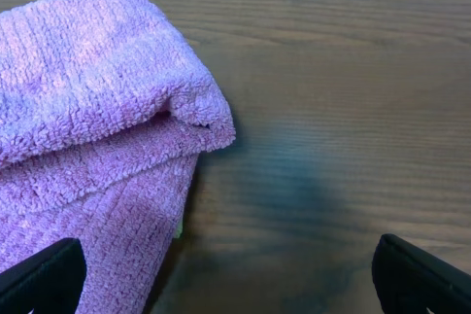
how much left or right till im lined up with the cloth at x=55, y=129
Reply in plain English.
7.6 cm to the left to line up with the cloth at x=55, y=129.

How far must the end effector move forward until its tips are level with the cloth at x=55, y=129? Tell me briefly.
Approximately 6.1 cm.

